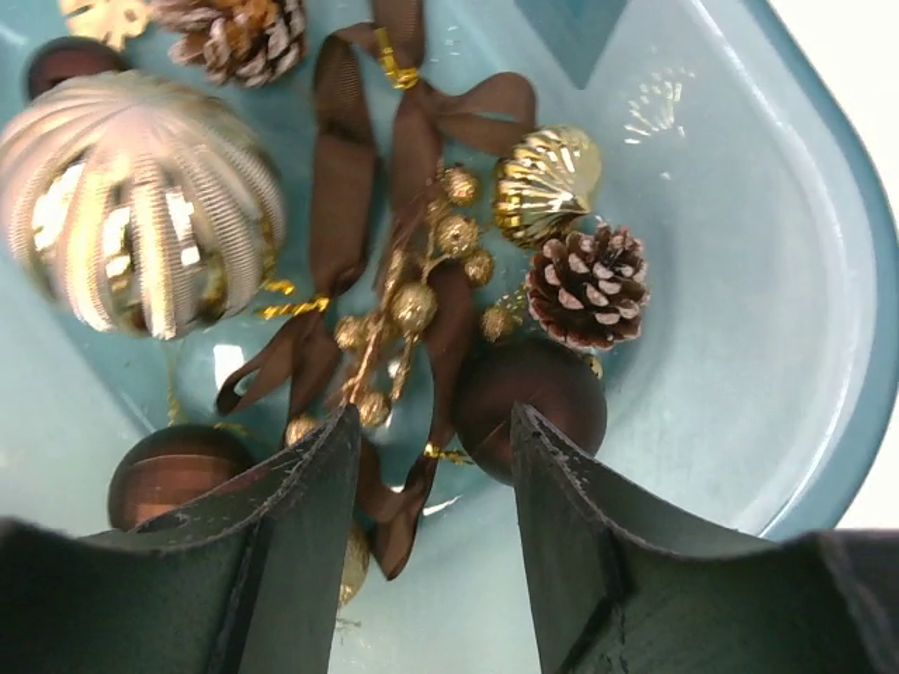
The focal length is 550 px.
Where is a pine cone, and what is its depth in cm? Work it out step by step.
Location: (587, 294)
Endpoints: (527, 290), (644, 279)
Size in the image = sqrt((644 - 527)**2 + (290 - 279)**2) = 118 px
Actual size ~ 3.6 cm
Distance = focal length * actual size / size in the image = 550 * 3.6 / 118 = 16.8 cm
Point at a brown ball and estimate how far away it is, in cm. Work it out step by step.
Location: (535, 372)
Endpoints: (456, 431), (598, 381)
Size in the image = sqrt((598 - 456)**2 + (431 - 381)**2) = 151 px
Actual size ~ 4.7 cm
Distance = focal length * actual size / size in the image = 550 * 4.7 / 151 = 17.1 cm
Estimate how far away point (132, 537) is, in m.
0.066
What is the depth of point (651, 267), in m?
0.192
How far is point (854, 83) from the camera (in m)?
0.185
